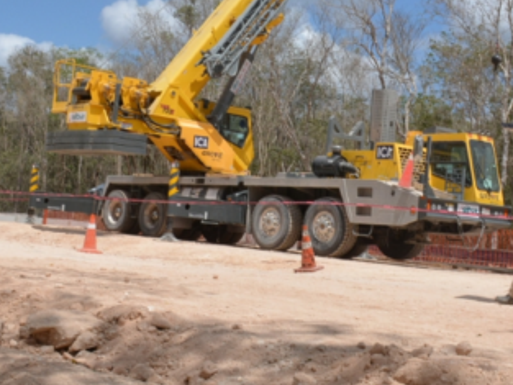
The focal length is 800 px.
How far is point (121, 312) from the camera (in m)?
5.785
